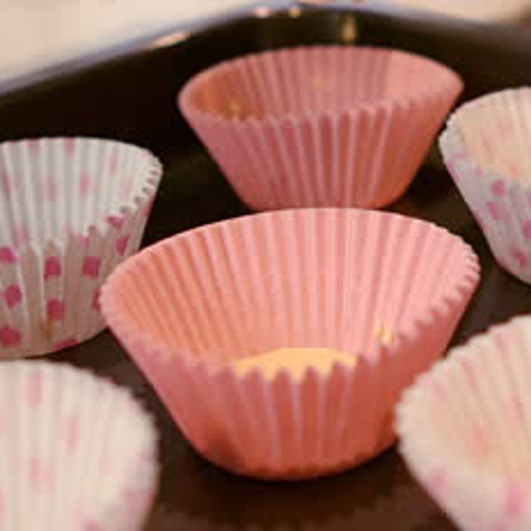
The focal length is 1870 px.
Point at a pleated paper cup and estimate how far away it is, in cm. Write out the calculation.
Location: (289, 305)
Endpoints: (133, 355), (468, 296)
Apparent size = √((468 − 133)² + (355 − 296)²) = 340 px
Physical size ≈ 6.4 cm
Distance from the camera = focal length × physical size / apparent size = 1870 × 6.4 / 340 = 35.2 cm
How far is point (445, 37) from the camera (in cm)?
45.1
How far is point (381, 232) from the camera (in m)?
0.363
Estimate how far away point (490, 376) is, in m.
0.314
